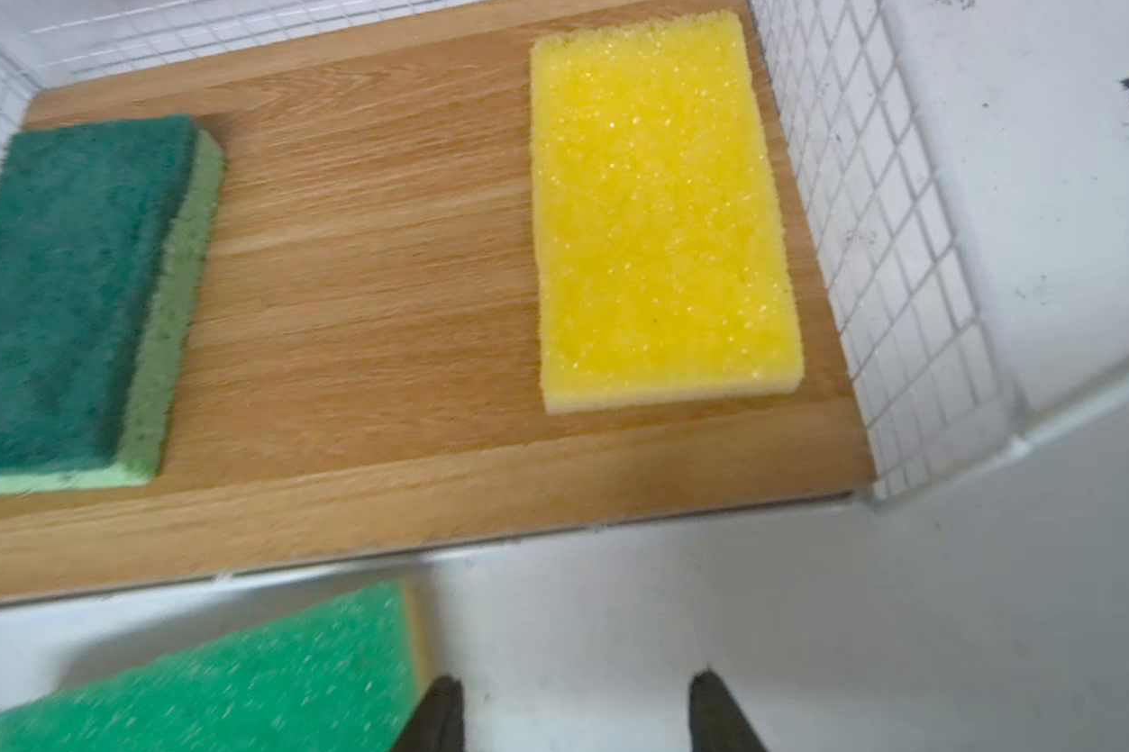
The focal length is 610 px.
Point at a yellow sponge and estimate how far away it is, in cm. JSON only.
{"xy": [666, 214], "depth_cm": 17.2}
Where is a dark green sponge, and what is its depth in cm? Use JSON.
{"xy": [49, 304], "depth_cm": 18.7}
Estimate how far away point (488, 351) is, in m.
0.18
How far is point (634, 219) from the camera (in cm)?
17.2
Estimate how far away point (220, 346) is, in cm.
19.8
